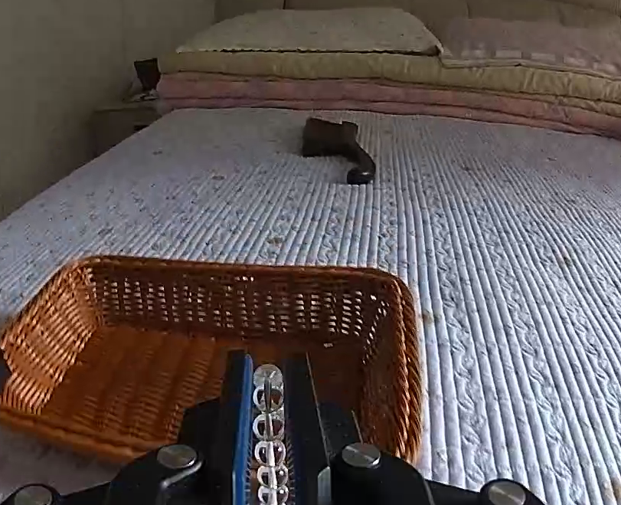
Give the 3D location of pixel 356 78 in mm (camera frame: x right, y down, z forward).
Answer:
(120, -432, 1118)

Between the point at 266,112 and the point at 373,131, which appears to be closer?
the point at 373,131

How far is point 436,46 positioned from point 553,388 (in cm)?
100.0

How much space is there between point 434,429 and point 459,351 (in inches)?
3.53

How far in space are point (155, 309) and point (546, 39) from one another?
1.231 m

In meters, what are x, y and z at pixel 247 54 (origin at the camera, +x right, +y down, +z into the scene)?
(-0.157, -0.516, 1.144)

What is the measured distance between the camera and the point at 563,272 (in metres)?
0.482

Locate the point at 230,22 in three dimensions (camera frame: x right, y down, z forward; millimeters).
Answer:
(-226, -678, 1259)

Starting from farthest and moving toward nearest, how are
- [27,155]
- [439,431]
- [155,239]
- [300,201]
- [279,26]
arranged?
1. [27,155]
2. [279,26]
3. [300,201]
4. [155,239]
5. [439,431]

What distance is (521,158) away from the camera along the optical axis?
83.6cm

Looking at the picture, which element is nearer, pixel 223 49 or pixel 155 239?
pixel 155 239

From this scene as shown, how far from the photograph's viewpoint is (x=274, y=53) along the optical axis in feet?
3.739

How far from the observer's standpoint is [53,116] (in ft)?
4.916

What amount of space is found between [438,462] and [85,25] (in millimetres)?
1932

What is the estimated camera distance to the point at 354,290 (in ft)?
1.169

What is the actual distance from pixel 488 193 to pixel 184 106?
2.783ft

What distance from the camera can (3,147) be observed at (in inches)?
49.98

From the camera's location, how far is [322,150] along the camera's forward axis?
0.828m

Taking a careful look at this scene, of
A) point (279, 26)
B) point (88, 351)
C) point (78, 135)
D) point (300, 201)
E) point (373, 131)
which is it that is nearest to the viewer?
point (88, 351)

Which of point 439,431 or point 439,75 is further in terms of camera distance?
point 439,75

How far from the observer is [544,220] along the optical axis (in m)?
0.594

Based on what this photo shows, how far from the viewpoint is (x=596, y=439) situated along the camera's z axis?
0.924ft

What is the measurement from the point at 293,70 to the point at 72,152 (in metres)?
1.017
